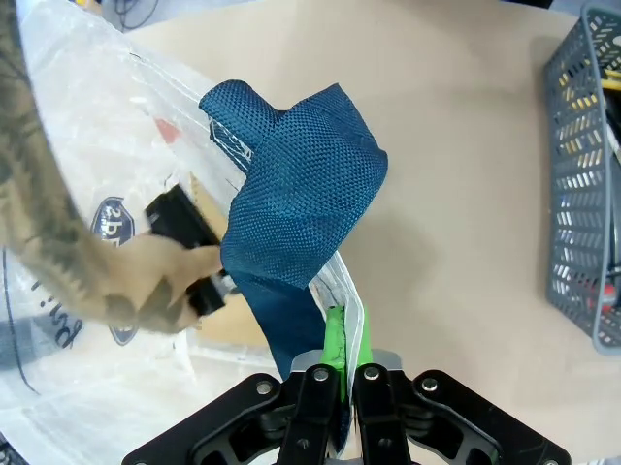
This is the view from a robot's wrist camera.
sensor-to-pixel (531, 244) distance (inches)	12.5
pixel (324, 139) or pixel (480, 379) nearer camera	pixel (324, 139)
d(pixel (440, 230), pixel (324, 139)) (inches)	10.2
